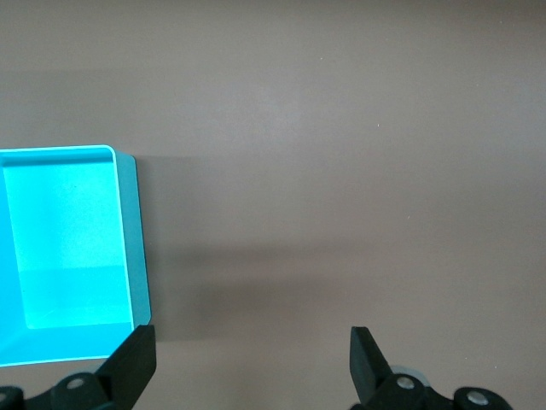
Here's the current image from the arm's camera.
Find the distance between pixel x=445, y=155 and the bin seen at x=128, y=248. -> about 55.7 cm
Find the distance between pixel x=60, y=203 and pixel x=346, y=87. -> about 53.3 cm
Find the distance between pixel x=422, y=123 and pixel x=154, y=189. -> about 48.4 cm
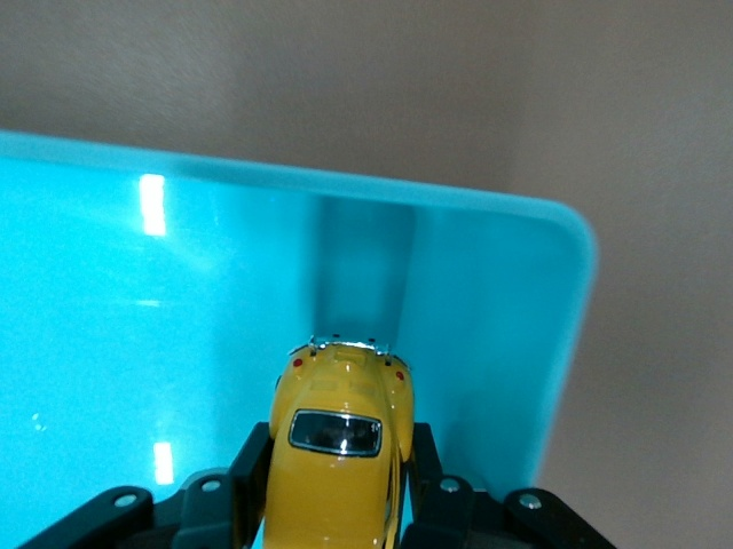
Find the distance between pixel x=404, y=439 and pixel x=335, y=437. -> about 2.4 cm
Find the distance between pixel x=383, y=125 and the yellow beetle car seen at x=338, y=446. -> about 11.5 cm
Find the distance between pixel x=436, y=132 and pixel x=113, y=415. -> about 17.3 cm
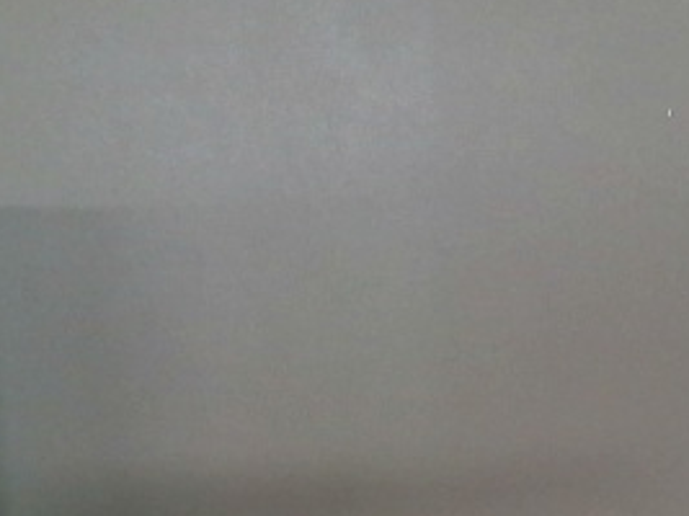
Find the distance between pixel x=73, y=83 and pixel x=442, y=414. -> about 28.3 cm
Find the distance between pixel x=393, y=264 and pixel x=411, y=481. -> about 12.9 cm
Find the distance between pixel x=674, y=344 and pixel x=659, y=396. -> about 3.2 cm
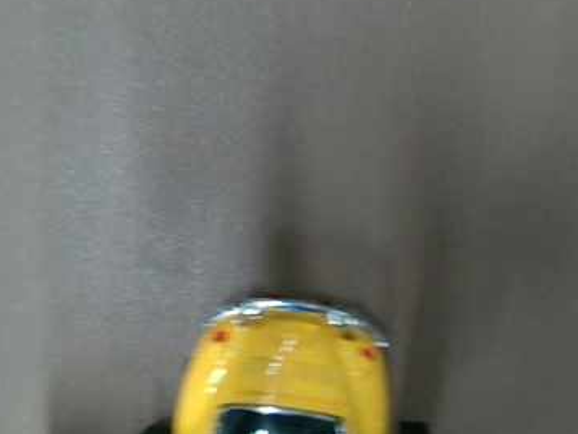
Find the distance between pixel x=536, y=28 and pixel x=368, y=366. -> about 8.6 cm
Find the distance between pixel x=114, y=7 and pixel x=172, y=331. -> about 7.5 cm
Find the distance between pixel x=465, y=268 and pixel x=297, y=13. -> about 7.1 cm
